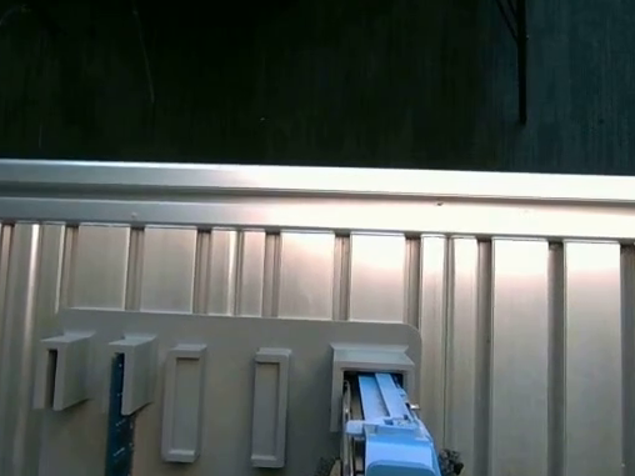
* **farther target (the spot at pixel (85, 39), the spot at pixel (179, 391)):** the spot at pixel (85, 39)
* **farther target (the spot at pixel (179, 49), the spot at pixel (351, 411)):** the spot at pixel (179, 49)
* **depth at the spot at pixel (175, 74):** 111.4 centimetres
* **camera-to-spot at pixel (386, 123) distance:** 107.4 centimetres
